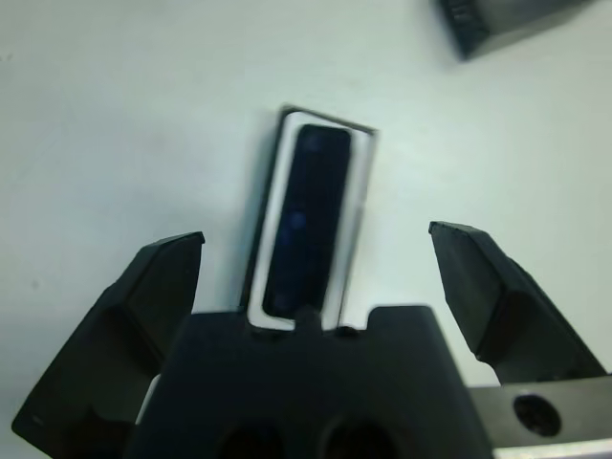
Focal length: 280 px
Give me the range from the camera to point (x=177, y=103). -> About 14.4 cm
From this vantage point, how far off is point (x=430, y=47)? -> About 16.8 cm
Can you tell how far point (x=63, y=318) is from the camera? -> About 13.5 cm
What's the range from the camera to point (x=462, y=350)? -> About 16.9 cm
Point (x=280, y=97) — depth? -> About 15.3 cm
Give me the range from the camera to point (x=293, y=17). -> About 15.4 cm
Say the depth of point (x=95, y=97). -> About 13.7 cm
